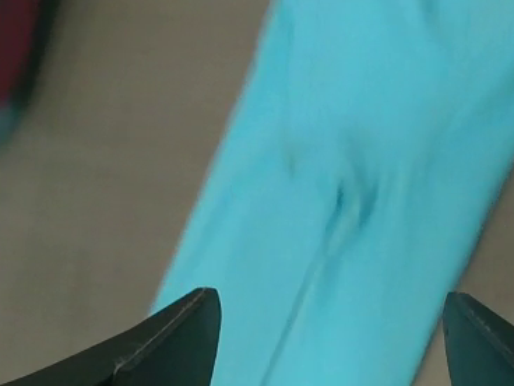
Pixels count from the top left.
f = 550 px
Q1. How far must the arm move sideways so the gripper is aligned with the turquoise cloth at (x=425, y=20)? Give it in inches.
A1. Right by 2.3 in.

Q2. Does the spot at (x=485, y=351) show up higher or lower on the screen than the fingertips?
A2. Lower.

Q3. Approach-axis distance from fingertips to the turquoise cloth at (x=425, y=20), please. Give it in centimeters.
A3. 26.2 cm.

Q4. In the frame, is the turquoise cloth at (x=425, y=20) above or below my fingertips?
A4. Above.

